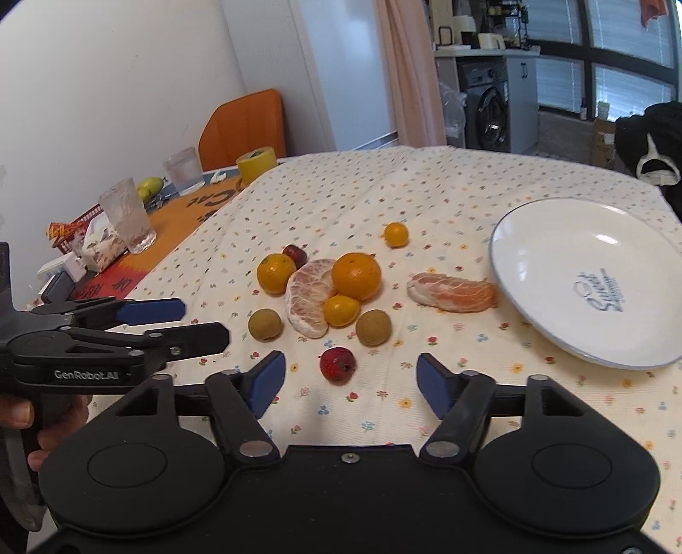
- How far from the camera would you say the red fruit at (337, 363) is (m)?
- Roughly 0.205 meters
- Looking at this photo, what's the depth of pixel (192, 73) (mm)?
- Roughly 1010 millimeters
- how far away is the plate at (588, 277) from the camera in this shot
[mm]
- Roughly 227 millimeters
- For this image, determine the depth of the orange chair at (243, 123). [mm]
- Roughly 1116 millimeters
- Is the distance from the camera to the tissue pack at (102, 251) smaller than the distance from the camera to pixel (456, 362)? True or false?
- False
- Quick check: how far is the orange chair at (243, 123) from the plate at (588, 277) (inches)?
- Roughly 50.0 inches
